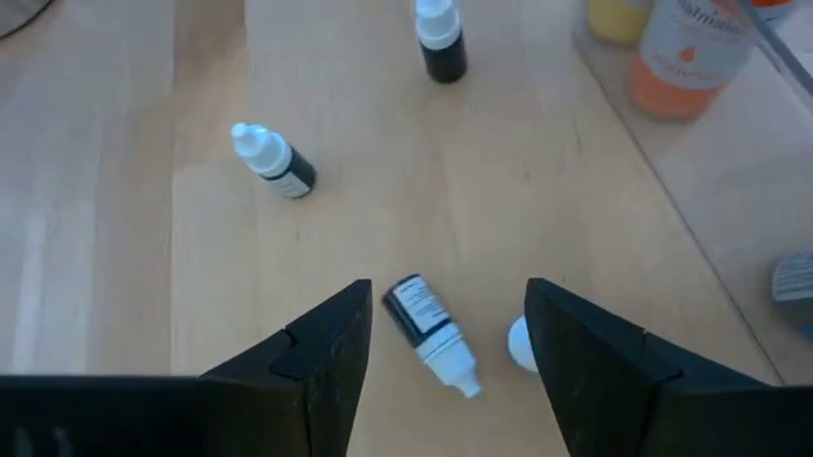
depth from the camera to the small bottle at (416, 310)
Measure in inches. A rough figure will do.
6 in
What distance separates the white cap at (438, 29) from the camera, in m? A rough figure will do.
0.17 m
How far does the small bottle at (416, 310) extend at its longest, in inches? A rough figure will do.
2 in
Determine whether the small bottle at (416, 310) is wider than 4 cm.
nope
